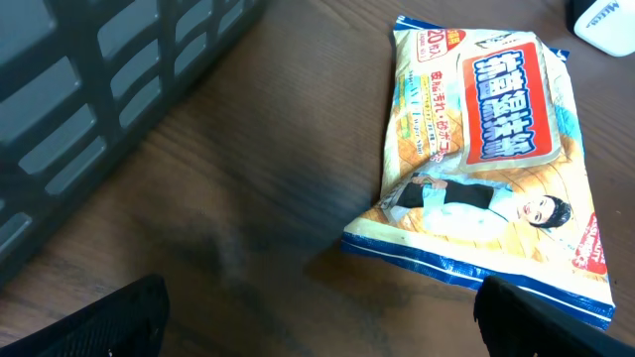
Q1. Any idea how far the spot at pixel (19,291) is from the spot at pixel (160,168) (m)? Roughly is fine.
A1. 0.08 m

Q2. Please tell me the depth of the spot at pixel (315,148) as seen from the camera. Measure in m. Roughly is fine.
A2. 0.22 m

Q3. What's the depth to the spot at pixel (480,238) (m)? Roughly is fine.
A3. 0.17 m

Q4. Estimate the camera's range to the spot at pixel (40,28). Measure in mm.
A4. 81 mm

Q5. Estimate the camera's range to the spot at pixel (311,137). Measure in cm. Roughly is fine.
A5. 22 cm

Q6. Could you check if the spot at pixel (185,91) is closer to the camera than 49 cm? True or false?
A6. True

